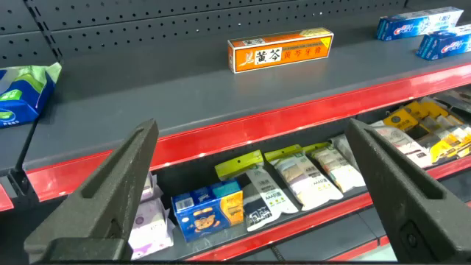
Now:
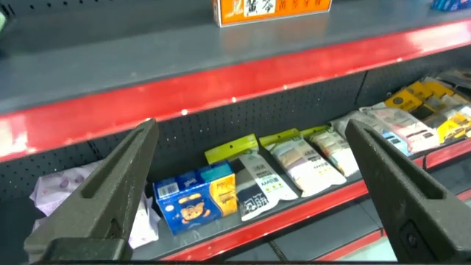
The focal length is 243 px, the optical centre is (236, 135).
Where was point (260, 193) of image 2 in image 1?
[264, 206]
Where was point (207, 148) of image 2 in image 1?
[217, 162]
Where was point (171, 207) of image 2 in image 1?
[187, 218]
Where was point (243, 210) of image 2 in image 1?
[249, 221]
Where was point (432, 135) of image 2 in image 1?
[425, 154]
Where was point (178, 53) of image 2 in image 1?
[201, 103]
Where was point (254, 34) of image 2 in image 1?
[262, 84]
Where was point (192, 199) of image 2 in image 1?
[205, 212]
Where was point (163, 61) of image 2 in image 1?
[190, 111]
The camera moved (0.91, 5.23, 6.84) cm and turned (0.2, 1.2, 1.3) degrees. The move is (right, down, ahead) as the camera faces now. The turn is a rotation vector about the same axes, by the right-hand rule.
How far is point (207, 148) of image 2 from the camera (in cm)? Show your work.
Match in image 1: (217, 162)
Lens distortion: small
With the camera's turn undone = (217, 162) rotated by (-0.2, -1.2, -1.3) degrees = (212, 163)
Shift in y = 163 − 148 = 15 px
Pixels from centre = 163 − 135 = 28 px
Depth = (focal length × move down − pixels from centre × move ahead) ÷ shift = (243 × 5.23 − 28 × 6.84) ÷ 15 = (1270.89 − 191.52) ÷ 15 = 1079.37 ÷ 15 = 72.0 cm
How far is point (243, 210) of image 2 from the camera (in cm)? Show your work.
Match in image 1: (249, 221)
Lens distortion: small
With the camera's turn undone = (249, 221) rotated by (-0.2, -1.2, -1.3) degrees = (246, 222)
Shift in y = 222 − 210 = 12 px
Pixels from centre = 222 − 135 = 87 px
Depth = (focal length × move down − pixels from centre × move ahead) ÷ shift = (243 × 5.23 − 87 × 6.84) ÷ 12 = (1270.89 − 595.08) ÷ 12 = 675.81 ÷ 12 = 56.3 cm
